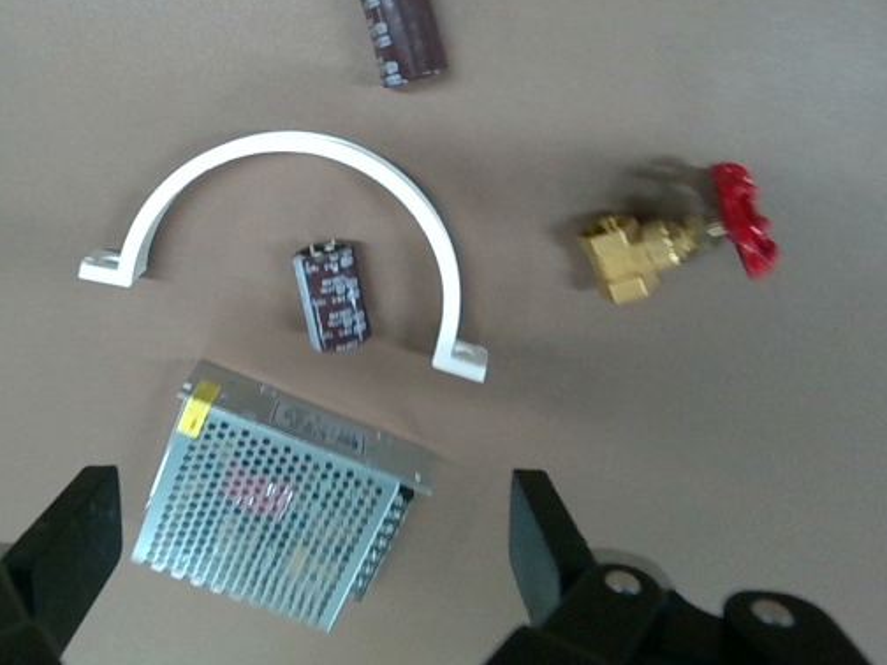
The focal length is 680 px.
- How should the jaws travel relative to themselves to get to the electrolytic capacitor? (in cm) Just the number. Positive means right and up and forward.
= 2.6, 15.1, 13.0
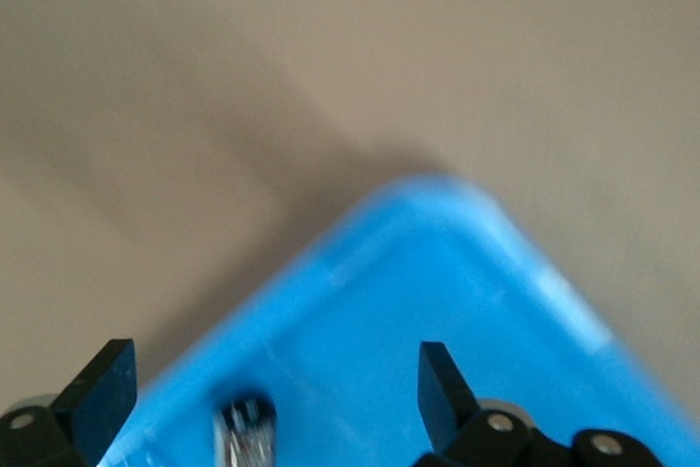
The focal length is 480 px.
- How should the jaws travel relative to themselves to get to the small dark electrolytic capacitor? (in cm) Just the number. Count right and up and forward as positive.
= -1.8, -5.6, 4.9
